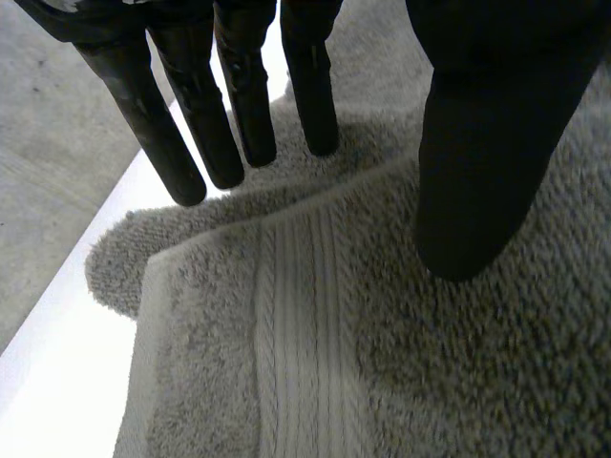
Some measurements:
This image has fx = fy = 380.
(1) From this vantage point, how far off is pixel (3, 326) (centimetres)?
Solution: 49.0 centimetres.
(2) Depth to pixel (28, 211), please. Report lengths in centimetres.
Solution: It's roughly 50.9 centimetres from the lens.
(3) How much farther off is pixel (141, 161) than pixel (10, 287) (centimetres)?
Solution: It's 8.8 centimetres farther away.
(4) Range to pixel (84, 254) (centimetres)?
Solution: Maybe 51.3 centimetres.
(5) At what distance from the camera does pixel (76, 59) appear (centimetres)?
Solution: About 54.8 centimetres.
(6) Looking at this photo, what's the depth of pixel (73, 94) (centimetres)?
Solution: 54.6 centimetres or so.
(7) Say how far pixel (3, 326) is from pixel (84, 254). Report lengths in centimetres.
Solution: About 13.5 centimetres, straight-line.
